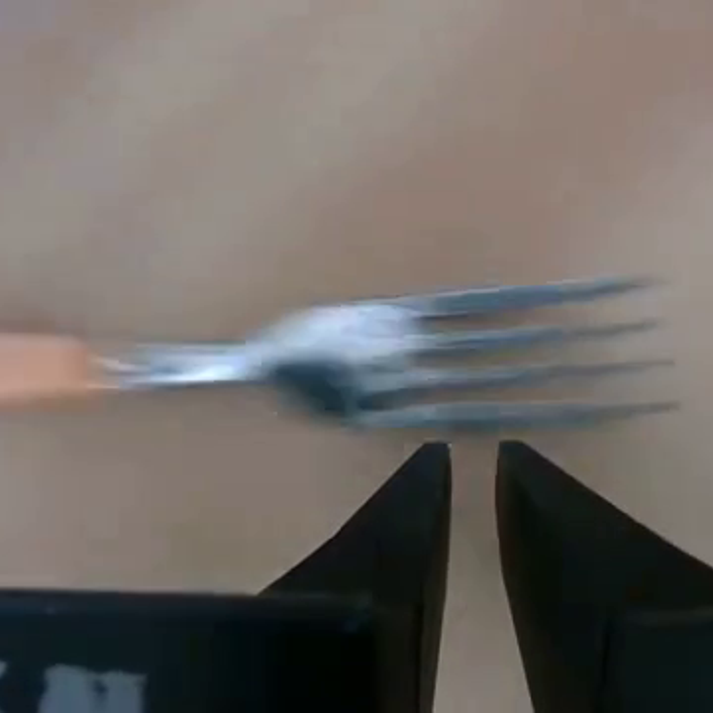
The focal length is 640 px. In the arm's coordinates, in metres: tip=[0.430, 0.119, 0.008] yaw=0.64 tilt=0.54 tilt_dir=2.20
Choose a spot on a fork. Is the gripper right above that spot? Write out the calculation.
Fork: pixel (365, 359)
Spot straight below the gripper: (463, 475)
Error right in the picture ≈ -0.019 m
Error up in the picture ≈ 0.022 m
Picture right, in the arm's axes = (cos(yaw), sin(yaw)) = (cos(0.64), sin(0.64)) = (0.802, 0.597)
Picture up, in the arm's axes = (-sin(yaw), cos(yaw)) = (-0.597, 0.802)
Move = error right × picture right + error up × picture up = -0.019 × (0.802, 0.597) + 0.022 × (-0.597, 0.802) = (-0.028, 0.006) m
Target = tip + move = (0.430, 0.119) + (-0.028, 0.006) = (0.402, 0.125) m
Distance to move = √((-0.028)² + 0.006²) = 0.029 m
Lined up (within 0.02 m)? 0.029 ≥ 0.02, so no
